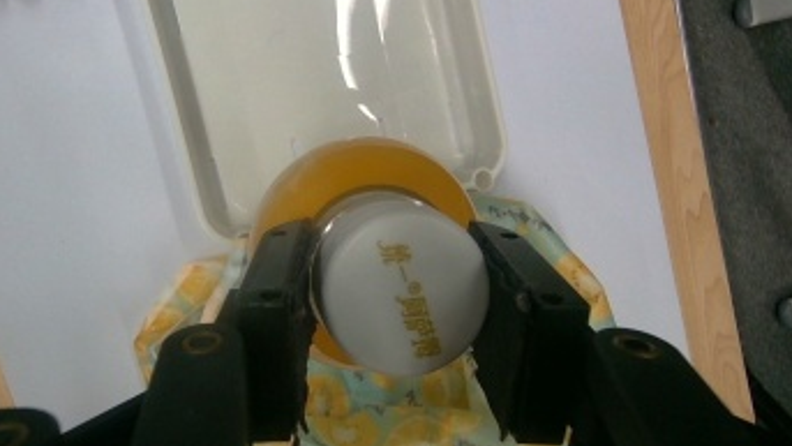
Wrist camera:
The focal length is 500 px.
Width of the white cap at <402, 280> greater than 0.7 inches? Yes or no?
Yes
